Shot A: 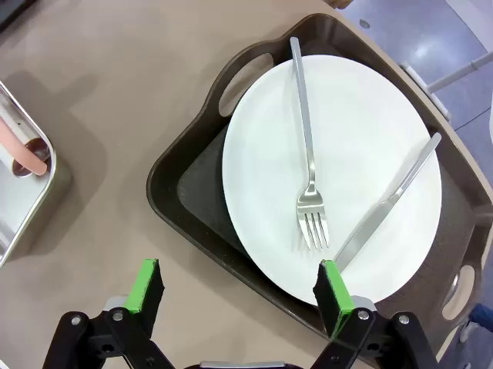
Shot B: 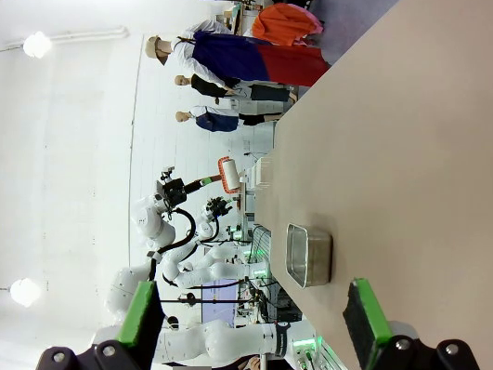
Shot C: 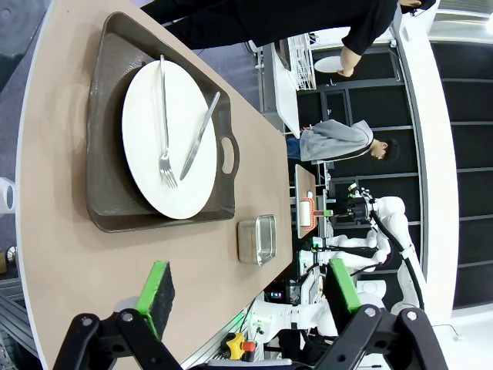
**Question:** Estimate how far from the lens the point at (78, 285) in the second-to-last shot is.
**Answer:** I'd say 161.5in.

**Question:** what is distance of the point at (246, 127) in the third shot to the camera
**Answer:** Roughly 32.3in from the viewpoint.

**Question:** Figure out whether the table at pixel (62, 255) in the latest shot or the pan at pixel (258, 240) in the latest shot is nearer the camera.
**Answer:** The table is closer.

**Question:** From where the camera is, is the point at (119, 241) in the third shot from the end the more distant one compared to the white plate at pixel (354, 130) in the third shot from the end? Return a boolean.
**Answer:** false

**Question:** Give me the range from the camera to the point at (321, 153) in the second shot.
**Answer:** Close to 29.7in.

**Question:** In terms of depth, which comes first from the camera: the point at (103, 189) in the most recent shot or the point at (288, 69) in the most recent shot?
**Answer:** Going with the point at (103, 189) in the most recent shot.

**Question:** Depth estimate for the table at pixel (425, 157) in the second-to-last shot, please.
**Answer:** Approximately 14.3in.

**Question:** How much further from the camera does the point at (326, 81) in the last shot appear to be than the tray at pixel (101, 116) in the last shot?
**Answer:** 154.6in behind.

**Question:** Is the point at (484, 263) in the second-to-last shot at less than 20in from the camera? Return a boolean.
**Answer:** true

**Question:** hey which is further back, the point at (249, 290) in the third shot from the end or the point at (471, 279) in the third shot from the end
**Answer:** Looks like the point at (471, 279) in the third shot from the end.

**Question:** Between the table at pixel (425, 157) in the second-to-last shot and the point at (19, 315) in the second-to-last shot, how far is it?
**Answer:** Estimated: 207.0in.

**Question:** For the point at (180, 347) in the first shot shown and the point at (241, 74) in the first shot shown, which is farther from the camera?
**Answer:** The point at (241, 74) in the first shot shown is the more distant one.

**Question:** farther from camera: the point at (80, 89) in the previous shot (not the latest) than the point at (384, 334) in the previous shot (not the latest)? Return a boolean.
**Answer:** true

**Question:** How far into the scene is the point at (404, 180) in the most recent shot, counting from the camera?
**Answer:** Roughly 144.4in from the viewpoint.

